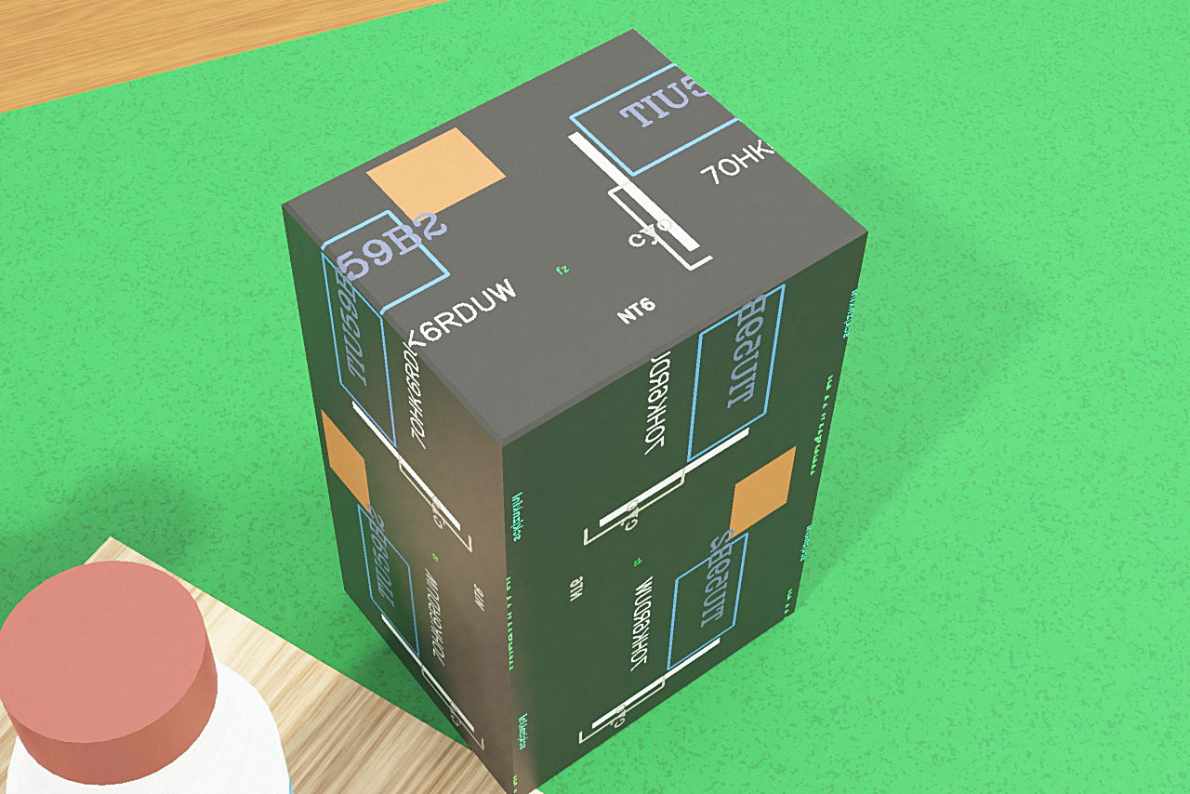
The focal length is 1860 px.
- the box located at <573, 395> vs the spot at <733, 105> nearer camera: box located at <573, 395>
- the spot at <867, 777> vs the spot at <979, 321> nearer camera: spot at <867, 777>
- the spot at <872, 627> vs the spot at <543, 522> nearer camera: spot at <543, 522>
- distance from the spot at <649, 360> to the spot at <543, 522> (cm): 3.5
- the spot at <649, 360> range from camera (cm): 29.8
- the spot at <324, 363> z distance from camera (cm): 34.3
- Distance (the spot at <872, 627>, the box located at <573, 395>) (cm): 14.6
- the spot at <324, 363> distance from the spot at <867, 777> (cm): 14.6
